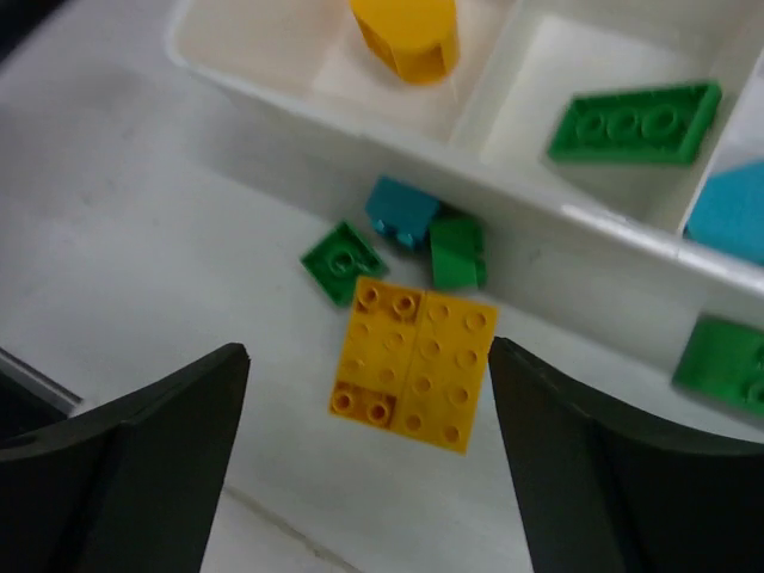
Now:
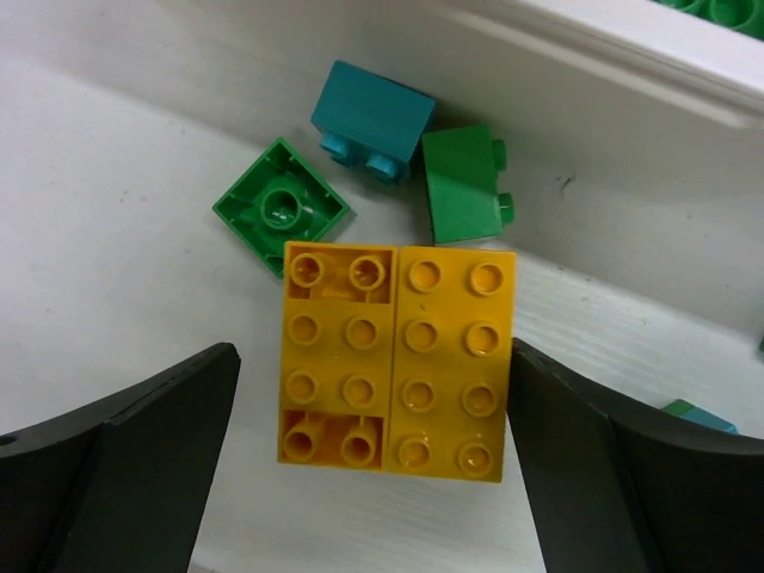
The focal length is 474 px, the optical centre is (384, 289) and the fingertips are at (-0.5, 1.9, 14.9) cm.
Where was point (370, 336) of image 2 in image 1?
[399, 344]
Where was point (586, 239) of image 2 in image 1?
[547, 297]
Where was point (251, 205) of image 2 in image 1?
[323, 259]
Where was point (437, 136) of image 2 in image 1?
[439, 223]
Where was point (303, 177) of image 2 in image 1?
[357, 244]
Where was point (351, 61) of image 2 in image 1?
[389, 176]
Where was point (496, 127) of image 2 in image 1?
[479, 219]
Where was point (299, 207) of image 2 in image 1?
[353, 262]
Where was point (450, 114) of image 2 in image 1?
[448, 208]
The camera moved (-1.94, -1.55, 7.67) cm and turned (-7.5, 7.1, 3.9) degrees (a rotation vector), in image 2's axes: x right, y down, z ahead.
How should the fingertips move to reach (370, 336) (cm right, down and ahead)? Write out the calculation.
In image 1: (399, 344)
Lens distortion: small
Without the rotation = (399, 344) rotated by (7.5, -7.1, -3.9) degrees = (342, 283)
Disparity in y = 283 - 336 = -53 px
Pixels from centre = 283 - 289 = -6 px
Depth = (focal length · move down - pixels from centre · move ahead) / disparity = (474 · (-1.55) - (-6) · 7.67) / (-53) = (-734.7 - (-46.02)) / (-53) = -688.68 / (-53) = 13.0 cm
Right of the camera = (x - centre x) · depth / focal length = (370 - 384) · 13.0 / 474 = -0.4 cm
Down from the camera = (y - centre y) · depth / focal length = (336 - 289) · 13.0 / 474 = 1.3 cm
Offset = (right, down, depth) - fingertips = (-0.4, 1.3, 13.0) - (-0.5, 1.9, 14.9) = (0.1, -0.6, -1.9) cm
Between the fingers? no
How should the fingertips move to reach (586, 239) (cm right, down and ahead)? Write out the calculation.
In image 1: (547, 297)
Lens distortion: small
Without the rotation = (547, 297) rotated by (7.5, -7.1, -3.9) degrees = (483, 227)
Disparity in x = 483 - 586 = -103 px
Pixels from centre = 483 - 384 = 99 px
Depth = (focal length · move right - pixels from centre · move ahead) / disparity = (474 · (-1.94) - 99 · 7.67) / (-103) = (-919.56 - 759.33) / (-103) = -1678.89 / (-103) = 16.3 cm
Right of the camera = (x - centre x) · depth / focal length = (586 - 384) · 16.3 / 474 = 6.9 cm
Down from the camera = (y - centre y) · depth / focal length = (239 - 289) · 16.3 / 474 = -1.7 cm
Offset = (right, down, depth) - fingertips = (6.9, -1.7, 16.3) - (-0.5, 1.9, 14.9) = (7.4, -3.6, 1.4) cm
Between the fingers? no
